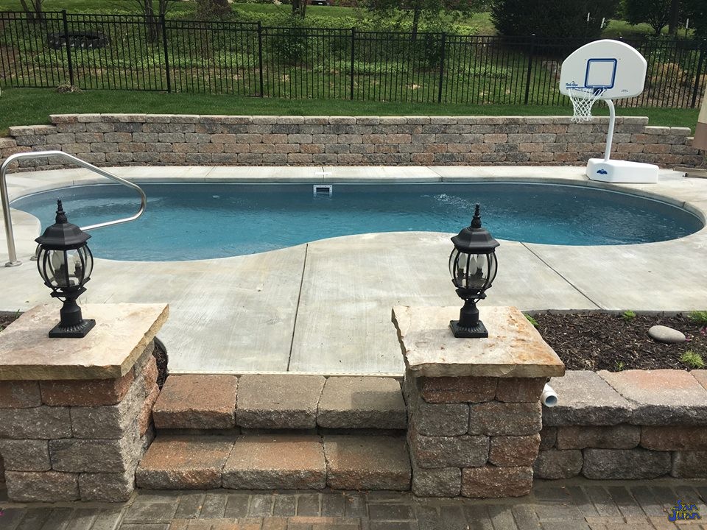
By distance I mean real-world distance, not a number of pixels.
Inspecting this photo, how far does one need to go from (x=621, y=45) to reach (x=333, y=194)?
533 centimetres

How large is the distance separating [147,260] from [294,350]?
12.7 ft

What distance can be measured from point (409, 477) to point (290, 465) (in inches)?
23.5

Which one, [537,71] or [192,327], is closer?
[192,327]

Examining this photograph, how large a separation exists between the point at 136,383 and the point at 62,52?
51.2 ft

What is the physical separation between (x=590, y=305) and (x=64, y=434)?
3764mm

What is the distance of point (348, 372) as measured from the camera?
3.64 meters

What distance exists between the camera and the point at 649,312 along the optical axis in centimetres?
454

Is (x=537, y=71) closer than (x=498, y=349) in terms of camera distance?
No

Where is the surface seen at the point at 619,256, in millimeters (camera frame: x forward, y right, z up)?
(6043, 2736, 87)

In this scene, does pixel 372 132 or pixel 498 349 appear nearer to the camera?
pixel 498 349

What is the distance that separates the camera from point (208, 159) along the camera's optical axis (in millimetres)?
10883

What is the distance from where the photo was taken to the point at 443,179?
10.1m

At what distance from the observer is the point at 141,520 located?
2.73 metres

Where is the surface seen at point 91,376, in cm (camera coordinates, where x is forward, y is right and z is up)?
(257, -115, -49)

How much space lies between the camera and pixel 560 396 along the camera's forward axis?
3012 millimetres

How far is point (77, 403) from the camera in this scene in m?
2.69

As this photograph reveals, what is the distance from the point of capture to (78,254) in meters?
2.72

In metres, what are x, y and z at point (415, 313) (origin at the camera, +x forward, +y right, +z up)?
(3.25, 0.34, -0.27)

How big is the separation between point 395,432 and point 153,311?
1.47 metres

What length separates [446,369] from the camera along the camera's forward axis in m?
2.66

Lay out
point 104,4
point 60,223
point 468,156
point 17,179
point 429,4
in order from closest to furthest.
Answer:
point 60,223 → point 17,179 → point 468,156 → point 429,4 → point 104,4

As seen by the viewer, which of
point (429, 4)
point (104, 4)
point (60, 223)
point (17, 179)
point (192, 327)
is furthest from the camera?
point (104, 4)
